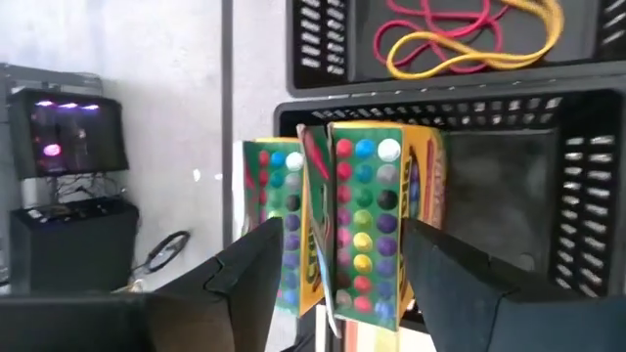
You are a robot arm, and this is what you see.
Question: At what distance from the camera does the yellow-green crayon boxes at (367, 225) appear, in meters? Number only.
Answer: 0.11

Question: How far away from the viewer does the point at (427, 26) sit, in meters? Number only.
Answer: 0.18

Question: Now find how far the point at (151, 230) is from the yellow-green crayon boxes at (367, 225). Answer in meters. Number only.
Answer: 2.21

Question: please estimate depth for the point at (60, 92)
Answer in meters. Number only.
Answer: 1.84

